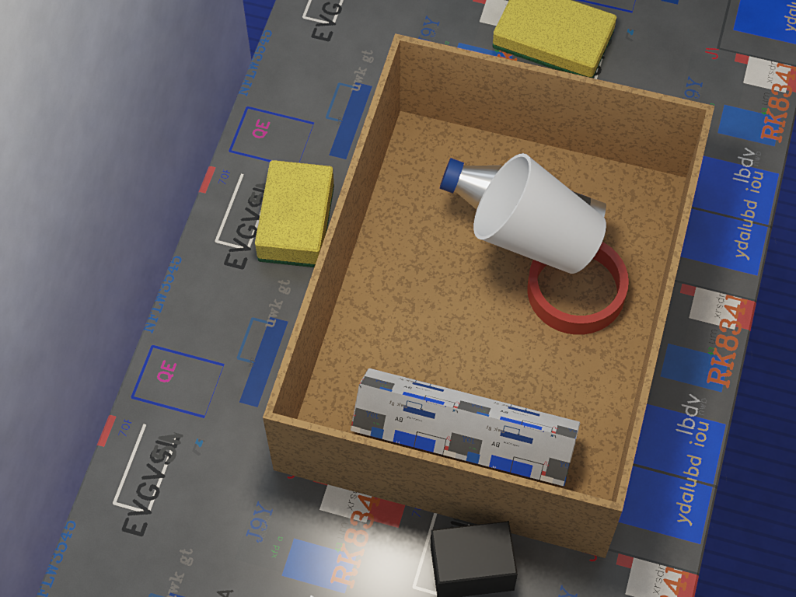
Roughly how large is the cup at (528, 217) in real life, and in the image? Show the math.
Real size: about 11.5 cm
Edge pixels: (488, 185), (587, 264)
Apparent size = sqrt((587 - 488)^2 + (264 - 185)^2) = 127 px
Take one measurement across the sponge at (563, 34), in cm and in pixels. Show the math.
Real size: about 10.9 cm
Edge pixels: (502, 14), (606, 49)
Apparent size = sqrt((606 - 502)^2 + (49 - 14)^2) = 110 px
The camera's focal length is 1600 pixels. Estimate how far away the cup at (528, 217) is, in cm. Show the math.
Distance = focal length * real size / apparent size = 1600 * 11.5 / 127 = 144.9 cm
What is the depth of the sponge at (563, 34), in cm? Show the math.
Distance = focal length * real size / apparent size = 1600 * 10.9 / 110 = 158.5 cm
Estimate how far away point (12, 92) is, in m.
1.46
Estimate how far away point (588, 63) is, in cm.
158.0
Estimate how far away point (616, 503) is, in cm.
127.4
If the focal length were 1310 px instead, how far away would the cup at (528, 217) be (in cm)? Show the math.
Distance = focal length * real size / apparent size = 1310 * 11.5 / 127 = 118.6 cm
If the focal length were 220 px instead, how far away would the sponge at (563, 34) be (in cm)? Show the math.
Distance = focal length * real size / apparent size = 220 * 10.9 / 110 = 21.8 cm
